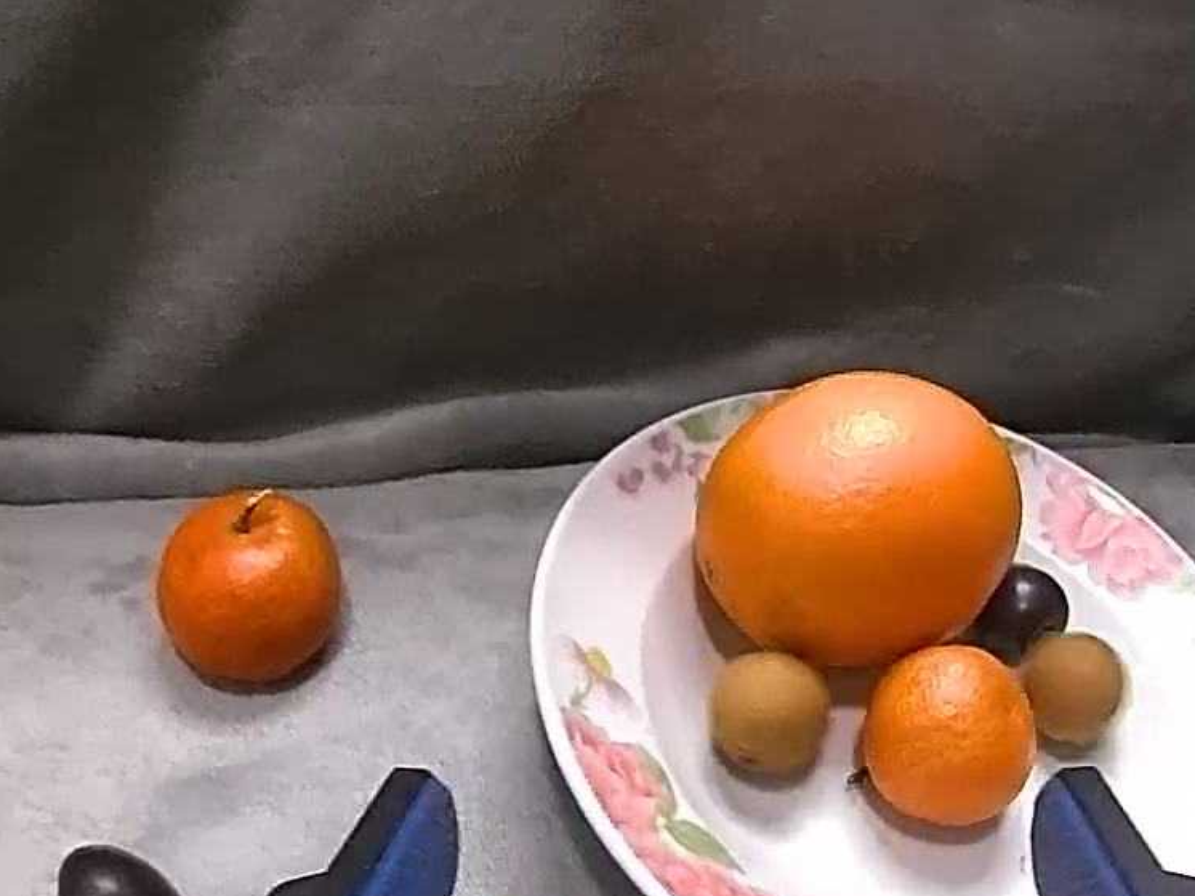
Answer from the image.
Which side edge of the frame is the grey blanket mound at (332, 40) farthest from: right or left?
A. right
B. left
A
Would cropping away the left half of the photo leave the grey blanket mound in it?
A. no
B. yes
A
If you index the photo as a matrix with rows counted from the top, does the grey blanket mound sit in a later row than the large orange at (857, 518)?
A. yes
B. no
B
